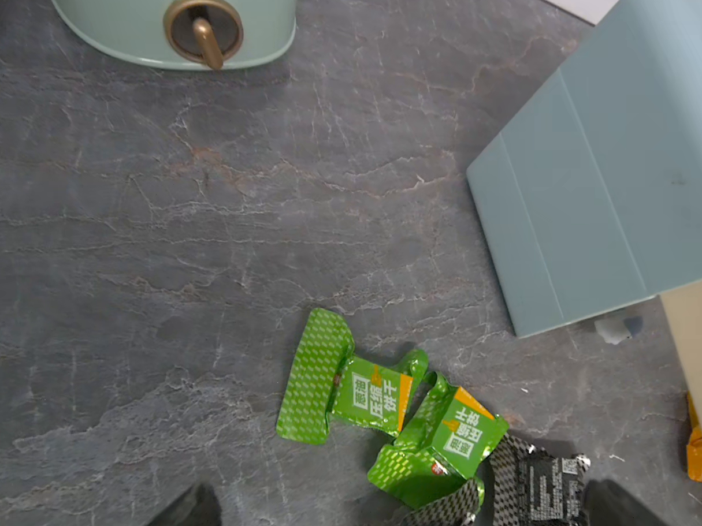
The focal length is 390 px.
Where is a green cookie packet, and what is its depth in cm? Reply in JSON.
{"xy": [352, 388], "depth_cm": 21.3}
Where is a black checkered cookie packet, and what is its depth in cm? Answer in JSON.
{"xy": [533, 511], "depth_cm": 23.3}
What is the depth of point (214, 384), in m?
0.204
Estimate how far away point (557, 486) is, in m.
0.245
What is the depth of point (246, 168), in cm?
24.6
